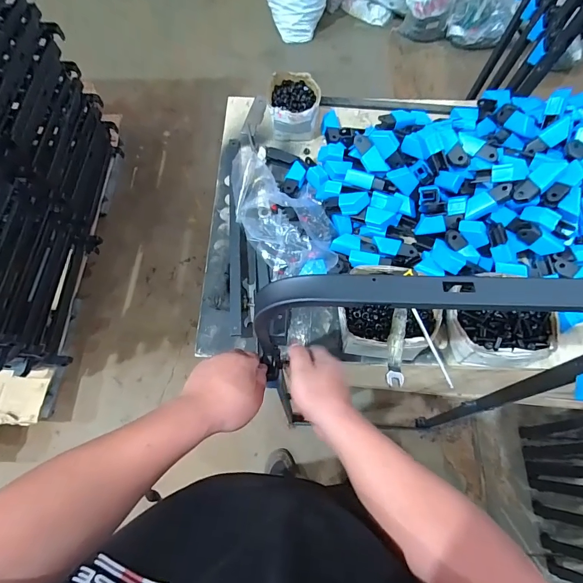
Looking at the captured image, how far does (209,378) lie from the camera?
41.9 centimetres

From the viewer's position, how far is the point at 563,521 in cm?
110.5

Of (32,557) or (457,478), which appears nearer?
(32,557)

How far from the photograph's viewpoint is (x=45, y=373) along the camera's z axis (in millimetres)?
1285

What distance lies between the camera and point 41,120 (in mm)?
1164

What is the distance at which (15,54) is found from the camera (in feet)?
3.408

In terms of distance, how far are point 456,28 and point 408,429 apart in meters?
2.303

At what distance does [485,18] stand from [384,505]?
2814 mm

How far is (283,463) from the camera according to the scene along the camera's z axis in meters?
1.210

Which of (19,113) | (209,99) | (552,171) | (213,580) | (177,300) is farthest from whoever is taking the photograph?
(209,99)

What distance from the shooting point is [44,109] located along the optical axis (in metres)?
1.173

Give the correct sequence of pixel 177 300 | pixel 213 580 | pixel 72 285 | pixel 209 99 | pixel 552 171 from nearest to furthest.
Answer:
pixel 213 580 → pixel 552 171 → pixel 72 285 → pixel 177 300 → pixel 209 99

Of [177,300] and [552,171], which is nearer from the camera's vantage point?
[552,171]

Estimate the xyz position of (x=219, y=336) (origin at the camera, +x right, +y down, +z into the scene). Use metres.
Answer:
(-0.134, 0.083, 0.660)

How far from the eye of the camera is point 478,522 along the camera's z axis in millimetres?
307

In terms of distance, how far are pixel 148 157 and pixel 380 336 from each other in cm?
162.1

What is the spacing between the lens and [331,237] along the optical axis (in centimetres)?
69.5

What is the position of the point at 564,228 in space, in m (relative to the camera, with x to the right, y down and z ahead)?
(0.496, -0.115, 0.642)

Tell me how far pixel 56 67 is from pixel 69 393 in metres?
1.186

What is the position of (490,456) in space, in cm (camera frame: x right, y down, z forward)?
(70.9, 58.7, 125.8)

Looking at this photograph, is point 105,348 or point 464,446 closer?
point 464,446

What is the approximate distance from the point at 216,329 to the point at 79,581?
0.449 m

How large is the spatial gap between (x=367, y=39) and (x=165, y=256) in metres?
1.783
